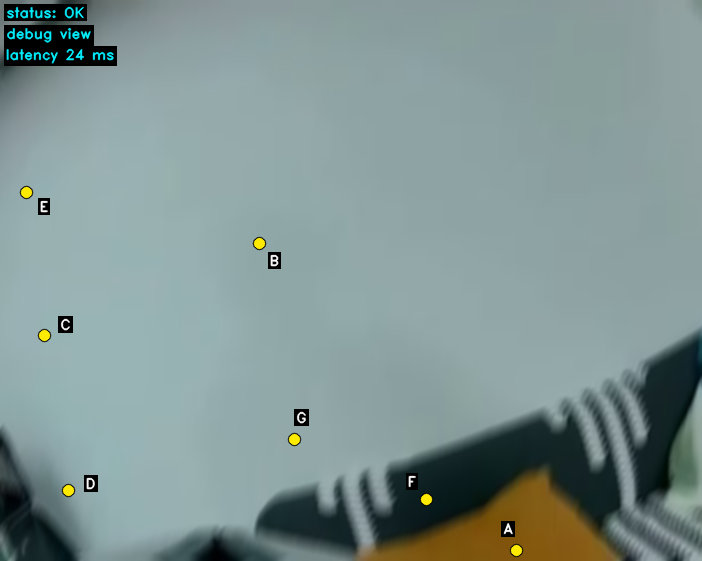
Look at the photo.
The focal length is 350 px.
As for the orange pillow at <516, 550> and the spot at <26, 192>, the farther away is the spot at <26, 192>.
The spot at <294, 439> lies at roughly 801 mm from the camera.
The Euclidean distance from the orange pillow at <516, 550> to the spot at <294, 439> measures 536 mm.
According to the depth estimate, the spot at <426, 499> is 727 mm from the camera.
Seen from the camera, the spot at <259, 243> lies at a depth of 877 mm.
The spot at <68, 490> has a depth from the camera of 726 mm.
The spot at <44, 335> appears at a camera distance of 815 mm.
